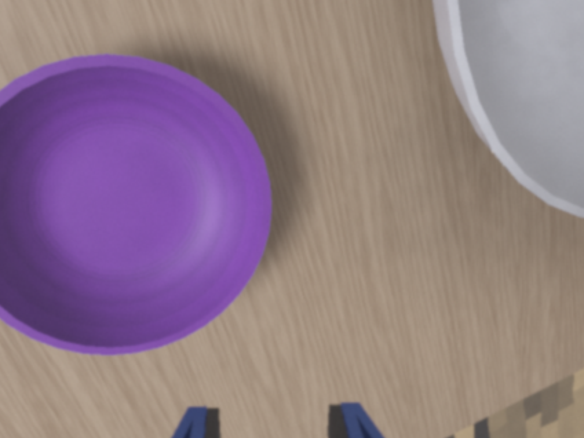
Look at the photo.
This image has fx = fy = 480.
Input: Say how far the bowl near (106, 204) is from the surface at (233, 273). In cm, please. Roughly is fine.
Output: 5 centimetres
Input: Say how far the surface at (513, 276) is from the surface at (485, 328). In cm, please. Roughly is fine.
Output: 3 centimetres
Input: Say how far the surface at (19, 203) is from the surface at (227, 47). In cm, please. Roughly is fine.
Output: 8 centimetres
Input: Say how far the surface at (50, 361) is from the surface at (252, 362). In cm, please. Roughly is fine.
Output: 8 centimetres
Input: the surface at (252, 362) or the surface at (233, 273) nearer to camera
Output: The surface at (233, 273)
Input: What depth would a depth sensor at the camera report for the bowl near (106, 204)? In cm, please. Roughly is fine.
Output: 16 centimetres
